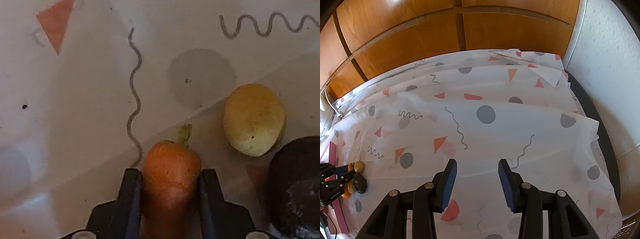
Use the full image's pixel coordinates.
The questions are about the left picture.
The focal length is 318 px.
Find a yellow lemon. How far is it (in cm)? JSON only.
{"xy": [254, 119], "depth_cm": 11.6}
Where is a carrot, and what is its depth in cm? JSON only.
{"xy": [171, 174], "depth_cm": 10.9}
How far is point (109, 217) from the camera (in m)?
0.089
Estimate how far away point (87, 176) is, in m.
0.130
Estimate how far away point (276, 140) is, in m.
0.117
